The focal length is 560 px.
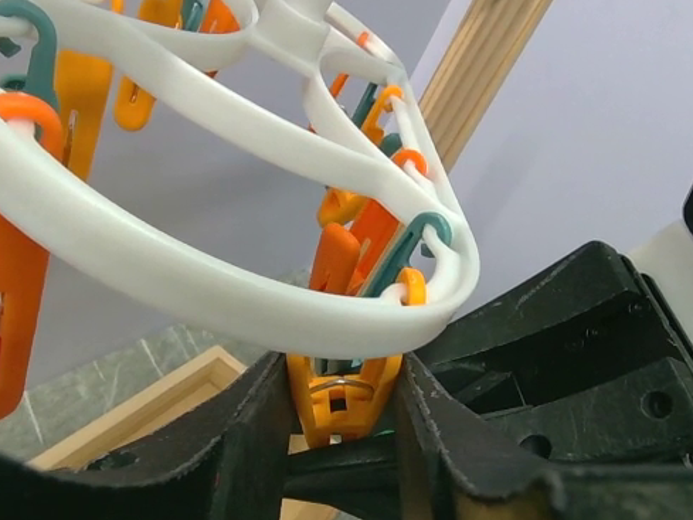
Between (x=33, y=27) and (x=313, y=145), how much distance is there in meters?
0.065

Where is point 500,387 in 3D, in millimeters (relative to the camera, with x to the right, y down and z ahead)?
(52, 43, 182)

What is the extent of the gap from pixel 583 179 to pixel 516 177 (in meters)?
0.091

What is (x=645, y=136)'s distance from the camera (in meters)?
0.697

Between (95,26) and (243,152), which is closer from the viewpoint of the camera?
(95,26)

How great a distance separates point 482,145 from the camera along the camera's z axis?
811 millimetres

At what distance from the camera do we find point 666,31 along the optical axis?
0.658 metres

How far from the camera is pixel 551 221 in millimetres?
785

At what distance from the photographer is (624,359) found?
0.160 m

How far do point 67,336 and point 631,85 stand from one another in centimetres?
72.3

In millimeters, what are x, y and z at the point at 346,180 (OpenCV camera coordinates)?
(0, -20, 145)

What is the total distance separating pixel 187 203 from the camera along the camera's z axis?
0.620m

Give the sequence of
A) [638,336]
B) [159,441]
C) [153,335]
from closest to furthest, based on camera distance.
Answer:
[159,441] → [638,336] → [153,335]

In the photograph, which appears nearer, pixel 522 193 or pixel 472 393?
pixel 472 393

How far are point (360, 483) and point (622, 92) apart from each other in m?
0.701

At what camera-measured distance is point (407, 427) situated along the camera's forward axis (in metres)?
0.105

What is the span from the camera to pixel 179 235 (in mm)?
643

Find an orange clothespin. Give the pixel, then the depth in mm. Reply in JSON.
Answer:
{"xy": [342, 376], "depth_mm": 141}
